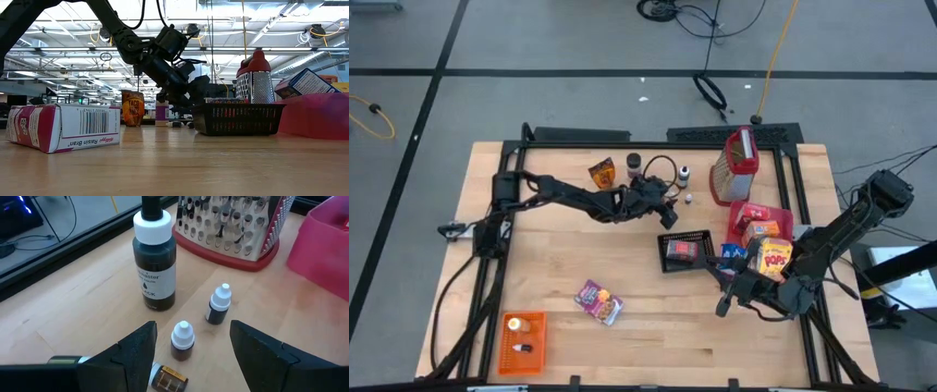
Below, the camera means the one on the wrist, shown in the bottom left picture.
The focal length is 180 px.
Work out where to send the fingers, relative to themselves, to reach the small jar at x=165, y=378. -> 0.7in to the left, 1.8in down and 0.1in forward in the gripper frame.
Work out where to send the fingers, relative to themselves, to reach the white collar at x=153, y=232. -> 1.0in to the left, 2.2in up and 1.2in forward in the gripper frame.
Work out where to send the fingers, relative to themselves, to reach the white cap at x=183, y=340. -> 0.2in to the left, 0.7in down and 0.5in forward in the gripper frame.
